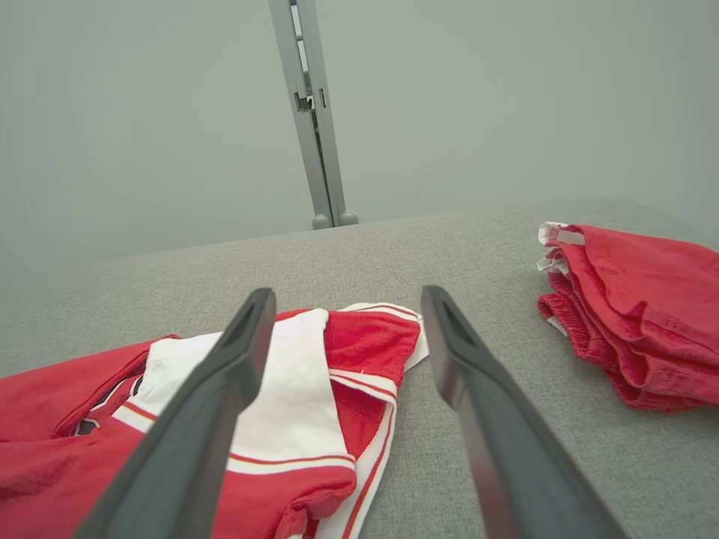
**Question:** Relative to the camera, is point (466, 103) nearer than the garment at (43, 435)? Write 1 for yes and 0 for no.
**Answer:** 0

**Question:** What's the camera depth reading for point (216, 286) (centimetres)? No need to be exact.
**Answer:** 40 centimeters.

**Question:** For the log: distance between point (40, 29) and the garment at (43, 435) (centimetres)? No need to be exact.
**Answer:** 80 centimeters.

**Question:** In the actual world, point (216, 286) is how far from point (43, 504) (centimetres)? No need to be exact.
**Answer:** 24 centimeters.

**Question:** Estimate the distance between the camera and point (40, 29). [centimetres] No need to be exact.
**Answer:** 64 centimeters.

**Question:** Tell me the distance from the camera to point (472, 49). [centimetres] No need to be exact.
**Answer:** 69 centimeters.

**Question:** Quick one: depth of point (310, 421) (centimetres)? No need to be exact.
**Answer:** 23 centimeters.

